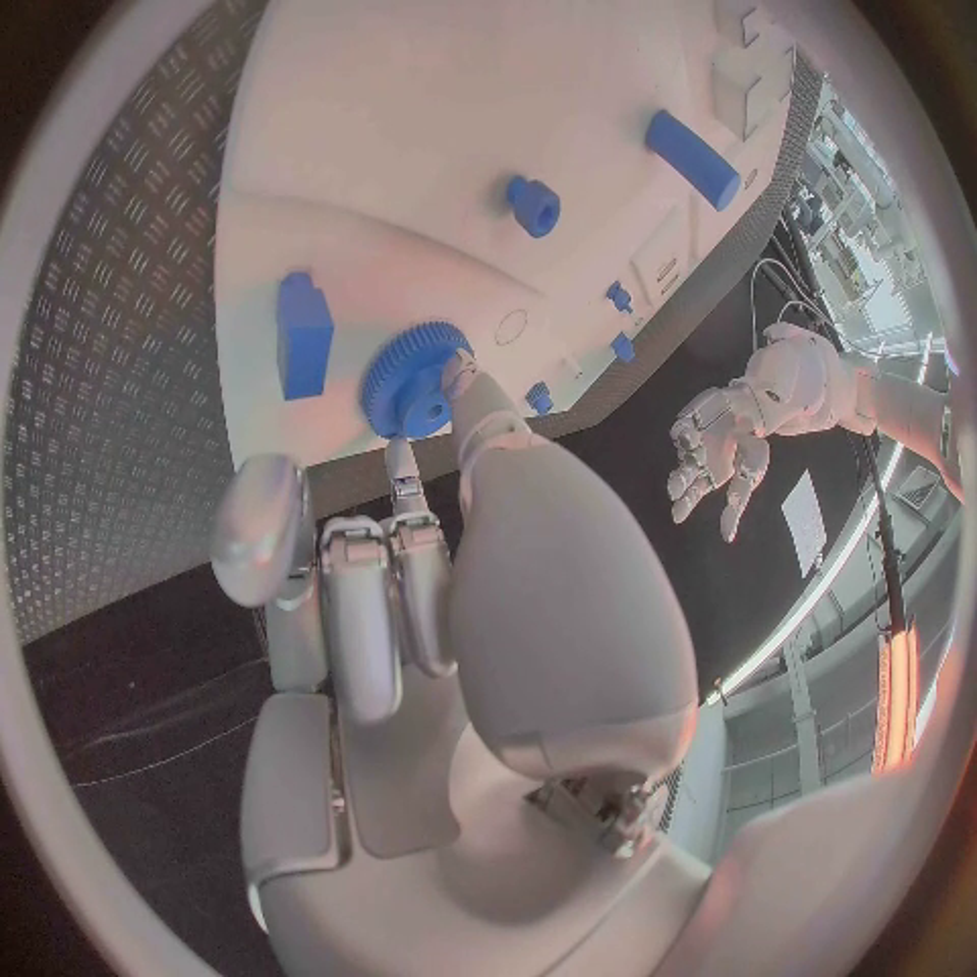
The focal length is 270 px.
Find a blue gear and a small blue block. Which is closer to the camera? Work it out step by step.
Blue gear: at (401, 395), depth ≈ 11.7 cm
Small blue block: at (304, 316), depth ≈ 5.6 cm
Depths: 5.6 < 11.7
Closer to the camera: small blue block
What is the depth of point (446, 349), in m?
0.12
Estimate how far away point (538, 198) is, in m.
0.06
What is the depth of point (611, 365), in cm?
33.8
